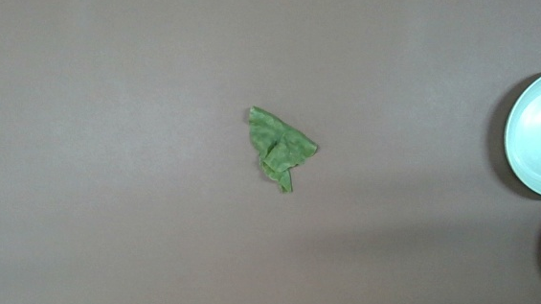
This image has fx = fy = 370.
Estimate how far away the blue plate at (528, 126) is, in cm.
54.9
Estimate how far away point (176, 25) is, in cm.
57.7
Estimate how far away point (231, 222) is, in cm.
61.1
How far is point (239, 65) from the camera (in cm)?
58.0
